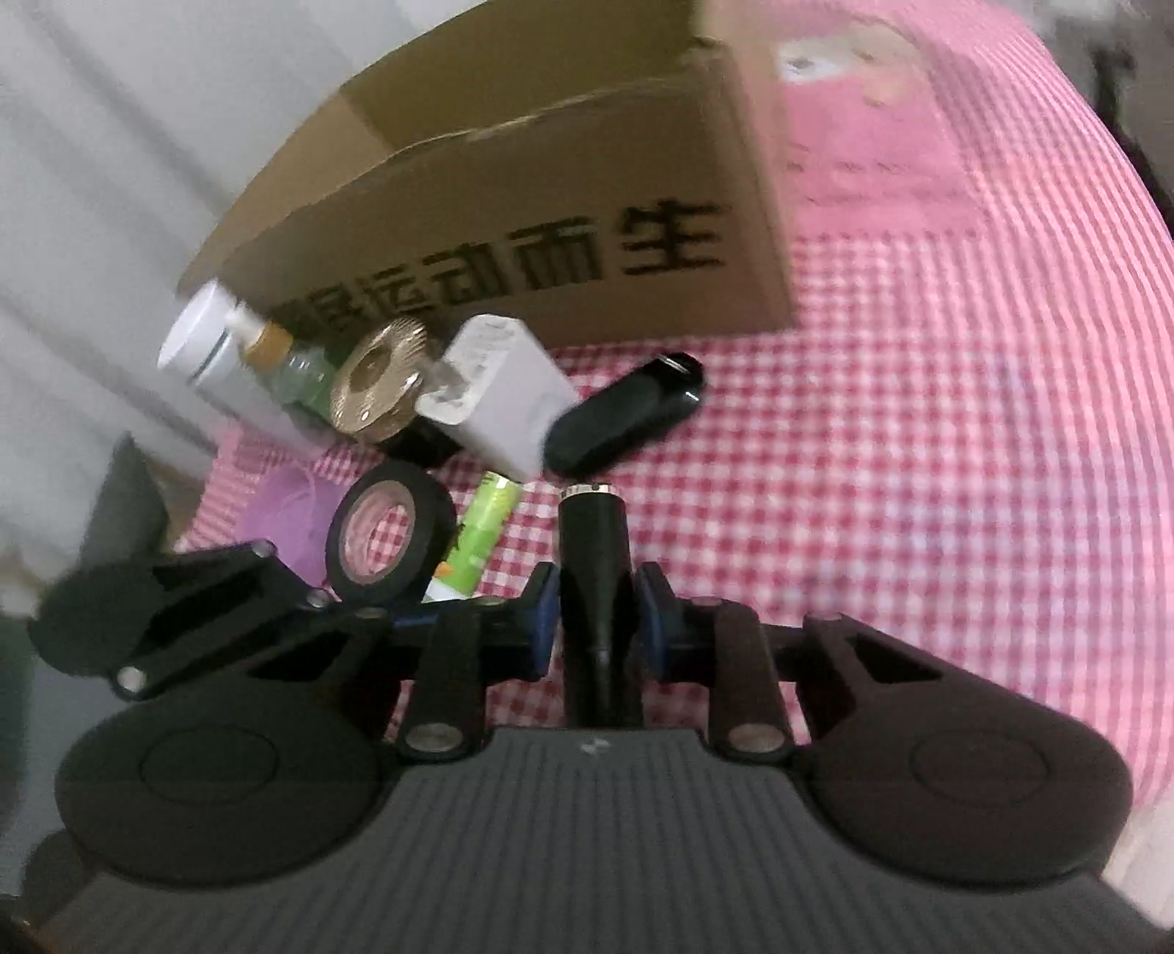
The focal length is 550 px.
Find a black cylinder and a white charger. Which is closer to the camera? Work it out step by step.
Black cylinder: pixel (593, 518), depth ≈ 14.7 cm
White charger: pixel (515, 392), depth ≈ 18.9 cm
Compare the depths: 14.7 < 18.9
Answer: black cylinder
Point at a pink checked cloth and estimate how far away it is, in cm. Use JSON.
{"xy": [947, 461], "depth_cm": 15.0}
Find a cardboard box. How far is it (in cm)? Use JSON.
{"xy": [564, 166], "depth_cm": 14.3}
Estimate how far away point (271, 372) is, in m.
0.224
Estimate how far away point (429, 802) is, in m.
0.045
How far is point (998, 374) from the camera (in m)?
0.153
